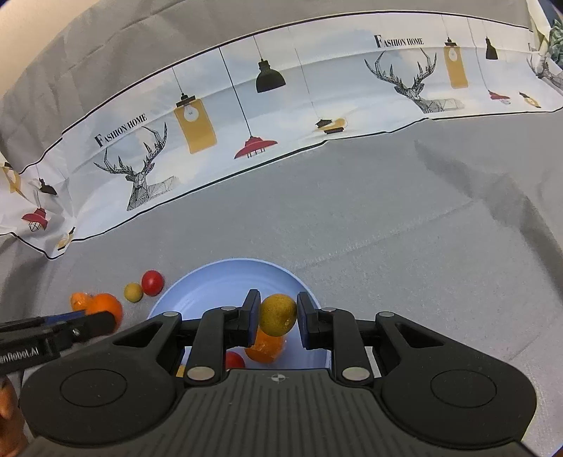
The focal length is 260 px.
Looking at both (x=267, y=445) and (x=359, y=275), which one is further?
(x=359, y=275)

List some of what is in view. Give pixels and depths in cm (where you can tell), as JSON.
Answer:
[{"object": "red fruit", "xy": [234, 360], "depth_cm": 21.4}, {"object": "white printed cloth band", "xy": [246, 115]}, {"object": "small yellow fruit", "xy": [278, 314], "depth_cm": 13.2}]

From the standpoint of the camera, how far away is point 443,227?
267 millimetres

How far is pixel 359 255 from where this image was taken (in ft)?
0.916

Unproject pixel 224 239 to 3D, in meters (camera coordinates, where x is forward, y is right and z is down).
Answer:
(0.344, -0.070, 0.006)

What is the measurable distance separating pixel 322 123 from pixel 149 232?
0.362 meters

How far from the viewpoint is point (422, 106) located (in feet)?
1.432

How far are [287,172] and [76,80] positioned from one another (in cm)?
50.0

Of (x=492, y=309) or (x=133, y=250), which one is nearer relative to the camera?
(x=492, y=309)

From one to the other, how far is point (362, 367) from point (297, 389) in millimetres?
19

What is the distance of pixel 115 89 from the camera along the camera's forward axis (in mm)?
400

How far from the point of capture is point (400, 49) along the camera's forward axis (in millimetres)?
413

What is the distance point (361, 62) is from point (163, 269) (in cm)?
52.7

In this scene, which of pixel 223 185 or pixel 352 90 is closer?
pixel 223 185

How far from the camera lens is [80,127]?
417 millimetres

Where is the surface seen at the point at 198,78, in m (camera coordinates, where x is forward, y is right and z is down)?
(0.431, -0.153, -0.303)

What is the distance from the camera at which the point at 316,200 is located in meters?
0.344

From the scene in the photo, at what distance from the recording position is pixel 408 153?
0.348 meters
